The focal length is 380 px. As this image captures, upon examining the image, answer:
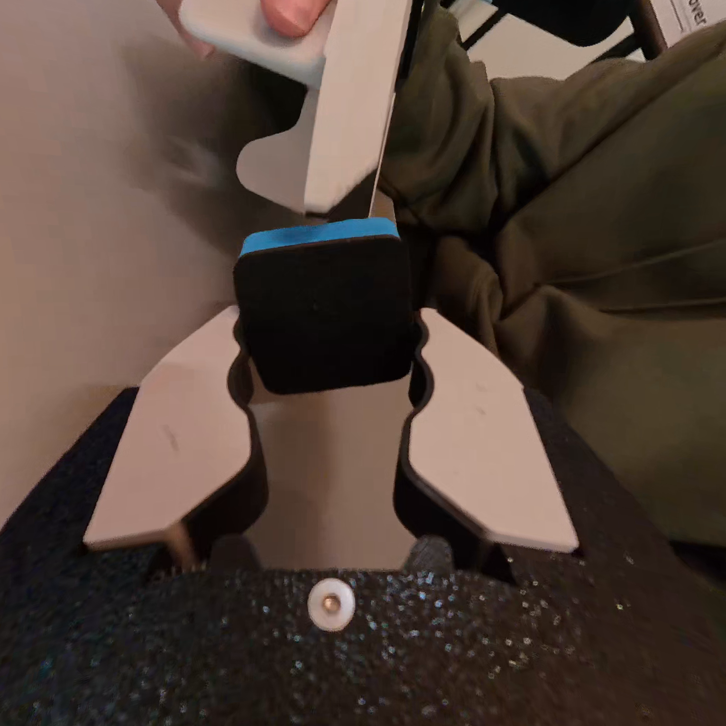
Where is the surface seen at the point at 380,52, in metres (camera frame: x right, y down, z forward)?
(0.004, -0.074, 0.087)

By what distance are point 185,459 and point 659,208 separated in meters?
0.371

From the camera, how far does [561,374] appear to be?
291mm

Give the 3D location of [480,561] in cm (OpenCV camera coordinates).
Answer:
(1.9, 3.3, 6.8)

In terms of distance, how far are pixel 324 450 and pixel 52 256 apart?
154mm

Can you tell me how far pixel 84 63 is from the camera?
0.162 metres

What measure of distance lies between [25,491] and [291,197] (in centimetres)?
14.2

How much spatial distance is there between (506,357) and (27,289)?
12.08 inches

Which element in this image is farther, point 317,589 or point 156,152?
point 156,152

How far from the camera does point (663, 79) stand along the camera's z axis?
304 millimetres

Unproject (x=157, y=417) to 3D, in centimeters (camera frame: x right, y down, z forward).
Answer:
(-4.4, 1.1, 7.9)

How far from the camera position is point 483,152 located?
0.346 metres

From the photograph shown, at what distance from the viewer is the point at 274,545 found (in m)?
0.180

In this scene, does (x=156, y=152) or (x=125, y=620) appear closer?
(x=125, y=620)

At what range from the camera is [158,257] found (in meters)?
0.169

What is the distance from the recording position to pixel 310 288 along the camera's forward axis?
111 millimetres

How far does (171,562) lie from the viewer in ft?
0.203

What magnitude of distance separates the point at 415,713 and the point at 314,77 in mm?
120

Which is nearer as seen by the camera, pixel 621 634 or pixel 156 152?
pixel 621 634

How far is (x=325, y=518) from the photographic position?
0.204m

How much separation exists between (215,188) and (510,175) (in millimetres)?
277
